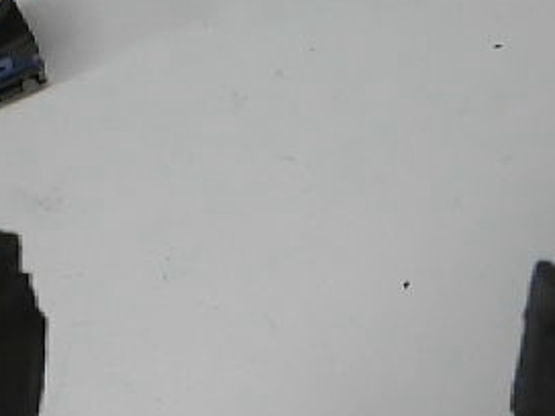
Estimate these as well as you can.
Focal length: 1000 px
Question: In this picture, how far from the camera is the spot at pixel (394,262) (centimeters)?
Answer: 36.0 cm

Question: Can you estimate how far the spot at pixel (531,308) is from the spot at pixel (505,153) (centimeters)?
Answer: 26.9 cm

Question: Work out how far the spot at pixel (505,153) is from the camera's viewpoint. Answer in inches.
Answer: 14.8 in

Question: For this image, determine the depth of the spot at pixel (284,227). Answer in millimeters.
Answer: 361 mm

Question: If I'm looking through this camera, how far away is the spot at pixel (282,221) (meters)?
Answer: 0.362 m

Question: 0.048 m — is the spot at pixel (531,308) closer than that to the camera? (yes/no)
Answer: no

